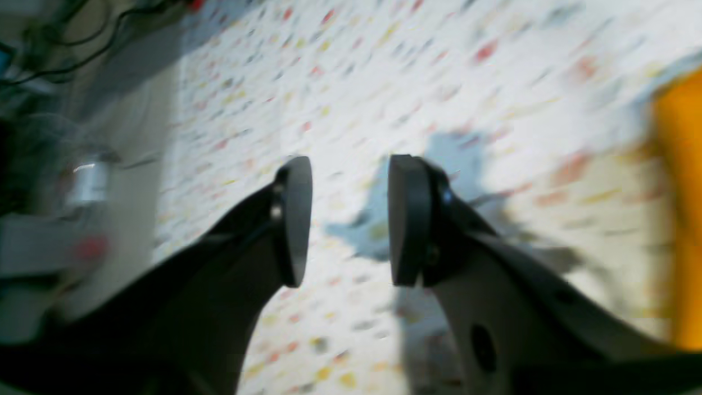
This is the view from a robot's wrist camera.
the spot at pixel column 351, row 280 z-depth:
25.8 cm
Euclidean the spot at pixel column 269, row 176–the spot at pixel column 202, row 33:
27.7 cm
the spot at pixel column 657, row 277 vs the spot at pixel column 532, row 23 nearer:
the spot at pixel column 657, row 277
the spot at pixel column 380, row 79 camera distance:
26.7 cm
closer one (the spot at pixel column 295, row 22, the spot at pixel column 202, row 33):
the spot at pixel column 295, row 22
